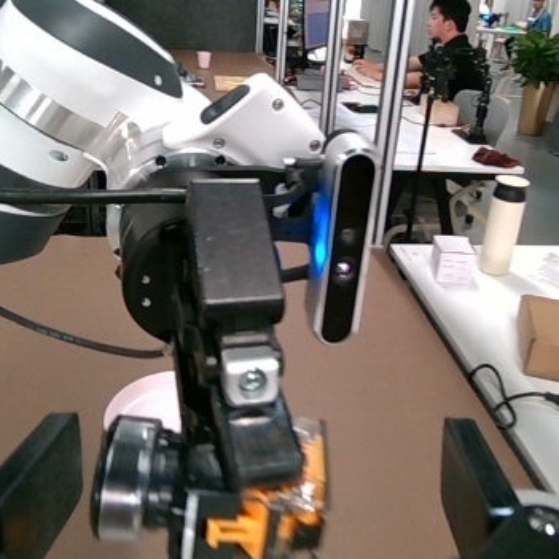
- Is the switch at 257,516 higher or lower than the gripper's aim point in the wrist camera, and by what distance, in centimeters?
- Down 7.4 centimetres
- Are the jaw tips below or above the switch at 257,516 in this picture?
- Above
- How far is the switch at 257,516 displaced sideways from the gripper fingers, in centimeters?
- Left 0.9 centimetres
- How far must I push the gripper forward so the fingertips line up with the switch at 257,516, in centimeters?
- About 7.5 centimetres
